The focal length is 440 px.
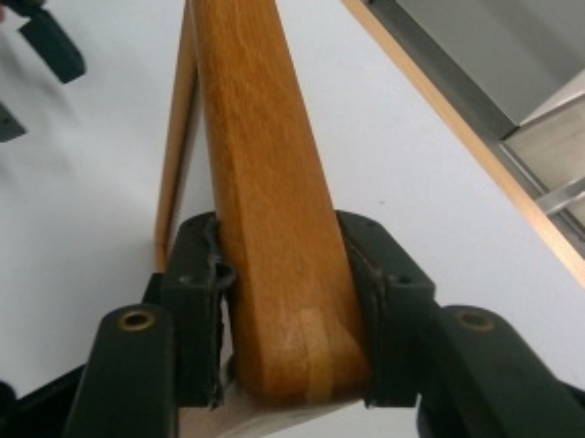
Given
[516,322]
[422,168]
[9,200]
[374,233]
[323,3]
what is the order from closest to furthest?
[374,233]
[9,200]
[516,322]
[422,168]
[323,3]

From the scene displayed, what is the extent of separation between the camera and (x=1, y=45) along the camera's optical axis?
0.919 feet

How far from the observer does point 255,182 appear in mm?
89

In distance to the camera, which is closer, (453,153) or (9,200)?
(9,200)

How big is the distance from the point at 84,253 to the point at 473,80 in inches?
70.32

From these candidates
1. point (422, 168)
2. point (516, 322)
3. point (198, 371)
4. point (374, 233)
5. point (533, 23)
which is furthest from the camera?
point (533, 23)

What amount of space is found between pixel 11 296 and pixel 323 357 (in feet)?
0.656

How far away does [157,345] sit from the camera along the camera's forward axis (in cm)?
6.3

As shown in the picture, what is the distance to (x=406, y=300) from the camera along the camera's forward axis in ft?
0.251

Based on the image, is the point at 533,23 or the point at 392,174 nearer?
the point at 392,174

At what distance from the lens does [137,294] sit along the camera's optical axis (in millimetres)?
238

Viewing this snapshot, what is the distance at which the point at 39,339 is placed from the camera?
207 millimetres

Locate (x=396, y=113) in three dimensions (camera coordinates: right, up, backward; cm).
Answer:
(9.2, 9.6, -41.6)

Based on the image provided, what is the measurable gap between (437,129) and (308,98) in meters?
0.131

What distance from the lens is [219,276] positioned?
3.19 inches

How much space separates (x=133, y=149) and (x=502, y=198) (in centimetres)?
31.6

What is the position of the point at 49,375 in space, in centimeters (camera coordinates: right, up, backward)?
(-11.8, -7.6, -20.1)

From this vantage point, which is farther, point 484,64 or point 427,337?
point 484,64

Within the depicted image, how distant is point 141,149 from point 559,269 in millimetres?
346

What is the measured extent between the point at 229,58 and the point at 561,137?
216.3cm

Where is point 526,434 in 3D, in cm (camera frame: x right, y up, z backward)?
(2.6, -2.5, -5.3)

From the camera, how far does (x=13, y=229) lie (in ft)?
0.741

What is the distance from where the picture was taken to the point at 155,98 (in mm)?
311
